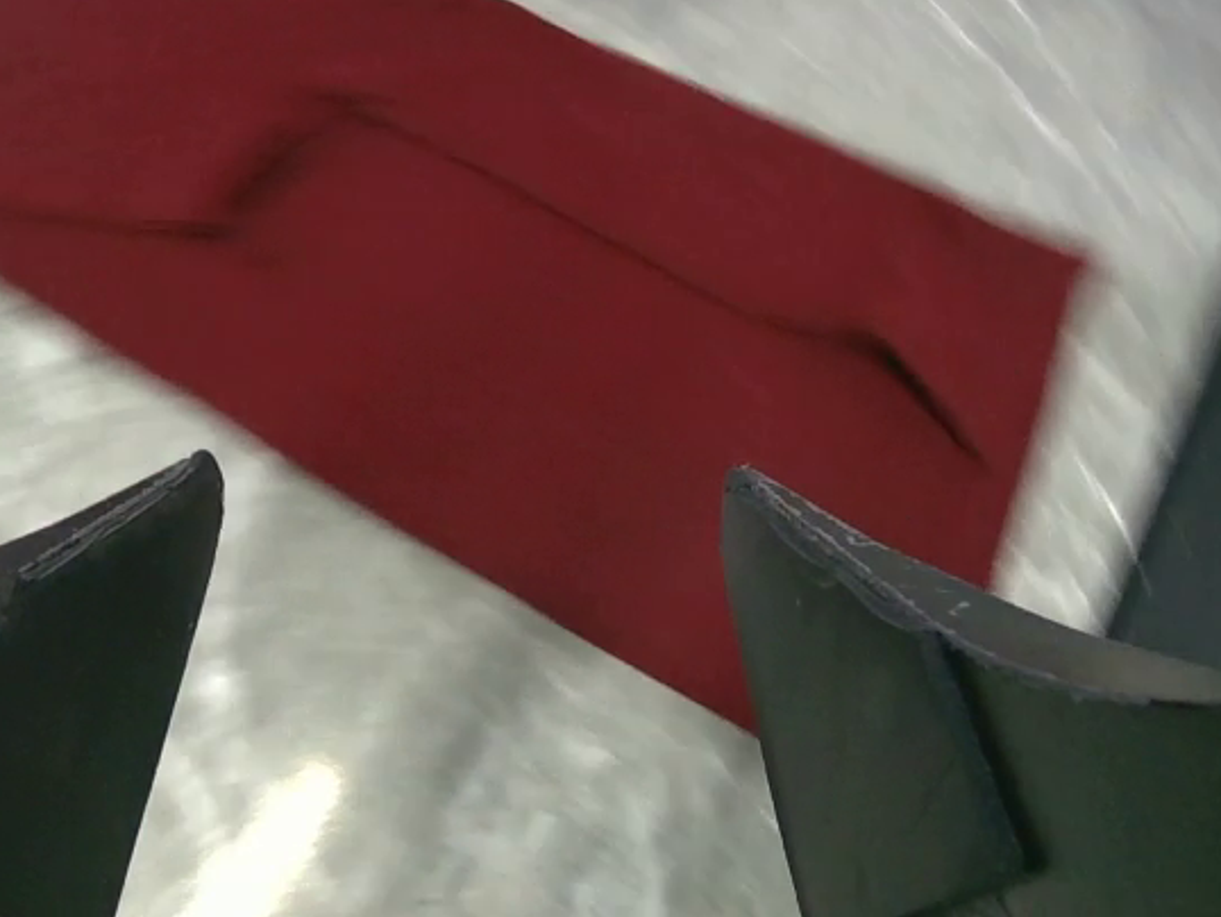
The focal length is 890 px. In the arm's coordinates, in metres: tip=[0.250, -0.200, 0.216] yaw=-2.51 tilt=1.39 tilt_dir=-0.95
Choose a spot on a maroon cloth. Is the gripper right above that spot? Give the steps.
Maroon cloth: pixel (514, 282)
Spot straight below the gripper: (473, 696)
Offset right in the image ~ 0.013 m
Offset up in the image ~ 0.177 m
Image right, in the arm's axes = (cos(yaw), sin(yaw)) = (cos(-2.51), sin(-2.51)) = (-0.807, -0.590)
Image up, in the arm's axes = (-sin(yaw), cos(yaw)) = (0.590, -0.807)
Move = offset right * image right + offset up * image up = 0.013 * (-0.807, -0.590) + 0.177 * (0.590, -0.807) = (0.094, -0.151) m
Goal = tip + move = (0.250, -0.200) + (0.094, -0.151) = (0.344, -0.351) m
Length of the move = sqrt(0.094**2 + (-0.151)**2) = 0.178 m
Lined up (within 0.02 m)? 0.178 >= 0.02, so no
